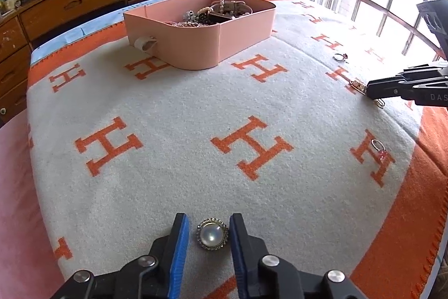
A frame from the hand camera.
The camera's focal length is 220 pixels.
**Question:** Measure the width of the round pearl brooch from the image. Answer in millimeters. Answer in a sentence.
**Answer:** A grasp on the round pearl brooch requires a jaw opening of about 19 millimeters.

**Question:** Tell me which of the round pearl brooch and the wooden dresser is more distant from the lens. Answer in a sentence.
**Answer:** Of the two, the round pearl brooch and the wooden dresser, the farther is the wooden dresser.

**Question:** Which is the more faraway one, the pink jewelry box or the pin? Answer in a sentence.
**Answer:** Depth comparison of the pink jewelry box and the pin: the farther is the pin.

